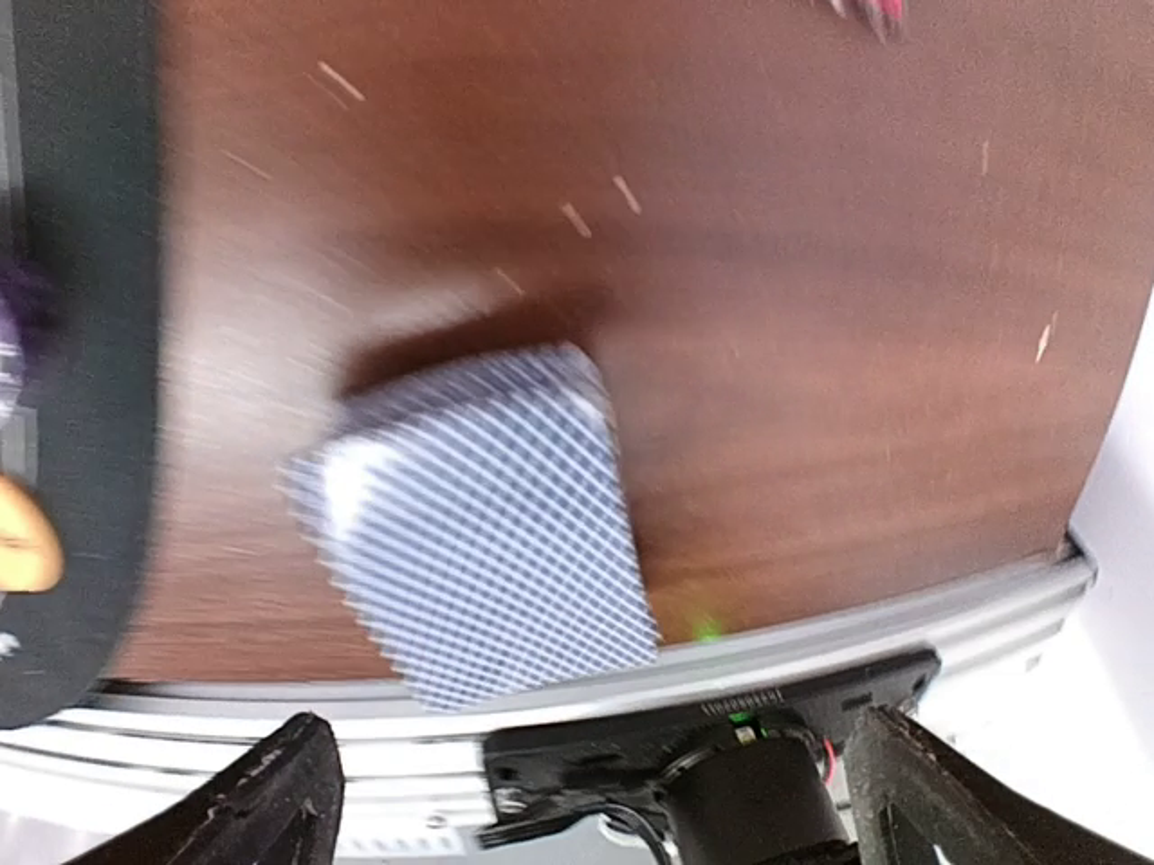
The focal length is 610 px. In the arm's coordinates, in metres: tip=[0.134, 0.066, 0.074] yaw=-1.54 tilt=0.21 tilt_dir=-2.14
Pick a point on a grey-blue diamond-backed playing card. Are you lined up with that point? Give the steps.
Grey-blue diamond-backed playing card: pixel (458, 505)
Where the gripper would land: (556, 578)
Error right in the image ≈ -0.017 m
Error up in the image ≈ 0.022 m
Image right, in the arm's axes = (cos(yaw), sin(yaw)) = (cos(-1.54), sin(-1.54)) = (0.031, -1.000)
Image up, in the arm's axes = (-sin(yaw), cos(yaw)) = (1.000, 0.031)
Move = error right × image right + error up × image up = -0.017 × (0.031, -1.000) + 0.022 × (1.000, 0.031) = (0.021, 0.018) m
Goal = tip + move = (0.134, 0.066) + (0.021, 0.018) = (0.155, 0.084) m
Distance to move = √(0.021² + 0.018²) = 0.028 m
Lined up (within 0.02 m)? 0.028 ≥ 0.02, so no
